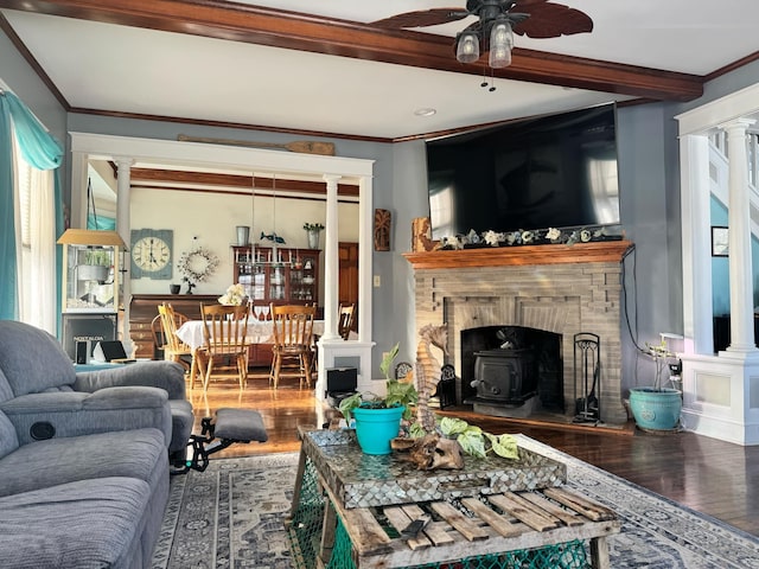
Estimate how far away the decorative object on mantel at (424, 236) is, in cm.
551.6
